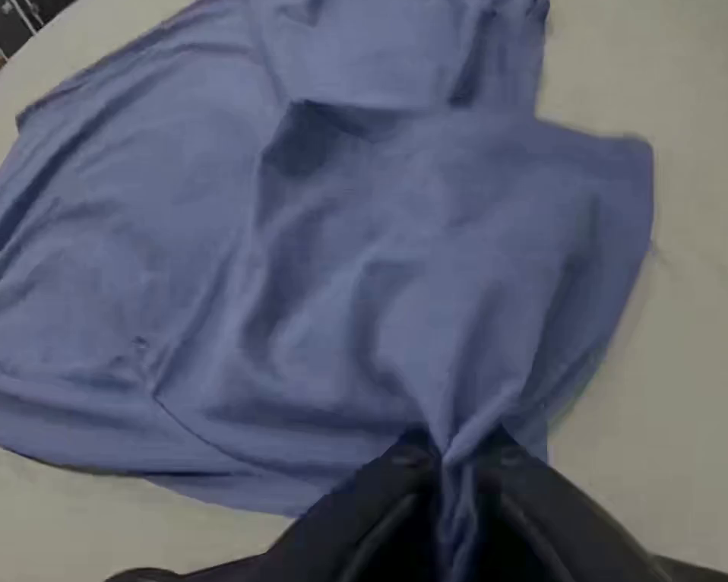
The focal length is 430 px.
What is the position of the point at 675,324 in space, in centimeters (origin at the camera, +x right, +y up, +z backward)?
(11.5, -1.5, -13.3)

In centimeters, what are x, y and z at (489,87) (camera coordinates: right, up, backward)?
(7.3, 12.4, -23.5)

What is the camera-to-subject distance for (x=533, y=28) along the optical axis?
0.218 metres

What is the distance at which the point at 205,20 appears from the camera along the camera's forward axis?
14.31 inches

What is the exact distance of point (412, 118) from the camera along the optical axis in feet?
0.797

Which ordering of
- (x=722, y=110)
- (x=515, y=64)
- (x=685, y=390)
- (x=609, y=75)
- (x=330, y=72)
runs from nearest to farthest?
(x=685, y=390) → (x=722, y=110) → (x=609, y=75) → (x=515, y=64) → (x=330, y=72)

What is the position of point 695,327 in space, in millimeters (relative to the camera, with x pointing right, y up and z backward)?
(123, -17, -129)

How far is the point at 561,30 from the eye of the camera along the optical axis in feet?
0.696

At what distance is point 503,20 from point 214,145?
8.81 inches

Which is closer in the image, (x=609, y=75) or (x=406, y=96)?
(x=609, y=75)

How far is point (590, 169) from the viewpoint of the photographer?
18.8 cm

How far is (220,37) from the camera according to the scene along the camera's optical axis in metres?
0.333

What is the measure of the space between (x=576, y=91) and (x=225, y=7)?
352 millimetres

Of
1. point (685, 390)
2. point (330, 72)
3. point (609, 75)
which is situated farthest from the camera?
point (330, 72)

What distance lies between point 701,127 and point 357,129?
0.649 feet

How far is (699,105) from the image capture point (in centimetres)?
15.9

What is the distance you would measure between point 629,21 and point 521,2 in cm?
7.3

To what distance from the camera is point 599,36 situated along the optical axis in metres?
0.200

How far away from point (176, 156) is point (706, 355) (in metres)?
0.362

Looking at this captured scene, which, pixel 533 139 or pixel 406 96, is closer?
pixel 533 139

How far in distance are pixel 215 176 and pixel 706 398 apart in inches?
12.31

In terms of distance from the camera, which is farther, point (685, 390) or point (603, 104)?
point (603, 104)

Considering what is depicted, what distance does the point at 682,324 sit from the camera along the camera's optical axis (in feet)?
0.434
